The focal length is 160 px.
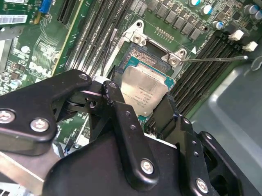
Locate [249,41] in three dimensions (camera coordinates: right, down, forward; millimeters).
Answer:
(119, -56, 160)

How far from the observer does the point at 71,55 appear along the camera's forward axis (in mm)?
176

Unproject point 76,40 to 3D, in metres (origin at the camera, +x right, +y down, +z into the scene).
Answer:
(-0.056, -0.059, 0.169)

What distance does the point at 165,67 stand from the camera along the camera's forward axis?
0.600 feet

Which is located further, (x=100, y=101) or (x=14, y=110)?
(x=100, y=101)

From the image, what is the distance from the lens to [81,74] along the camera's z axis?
4.30 inches

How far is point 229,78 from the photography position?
7.55 inches

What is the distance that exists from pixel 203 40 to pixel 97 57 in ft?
0.386

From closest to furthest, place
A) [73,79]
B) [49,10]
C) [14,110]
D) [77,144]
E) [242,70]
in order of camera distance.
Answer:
[14,110], [73,79], [49,10], [242,70], [77,144]

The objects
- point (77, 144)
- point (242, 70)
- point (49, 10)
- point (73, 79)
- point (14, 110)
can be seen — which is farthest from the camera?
point (77, 144)

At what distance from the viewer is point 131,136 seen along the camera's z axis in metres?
0.074

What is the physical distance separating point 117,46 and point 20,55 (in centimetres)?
11.0

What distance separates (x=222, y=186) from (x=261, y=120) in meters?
0.081

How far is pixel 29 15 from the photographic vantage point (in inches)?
5.51

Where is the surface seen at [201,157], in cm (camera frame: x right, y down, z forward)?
(3.9, 3.3, 8.8)

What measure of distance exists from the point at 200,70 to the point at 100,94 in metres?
0.130

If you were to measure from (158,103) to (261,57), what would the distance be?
4.60 inches

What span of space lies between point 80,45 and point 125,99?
0.256ft

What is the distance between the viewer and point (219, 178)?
0.097 meters

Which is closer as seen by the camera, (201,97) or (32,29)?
(32,29)

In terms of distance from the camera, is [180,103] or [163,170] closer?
[163,170]

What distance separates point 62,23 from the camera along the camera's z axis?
0.514 ft

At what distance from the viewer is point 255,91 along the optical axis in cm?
15.6
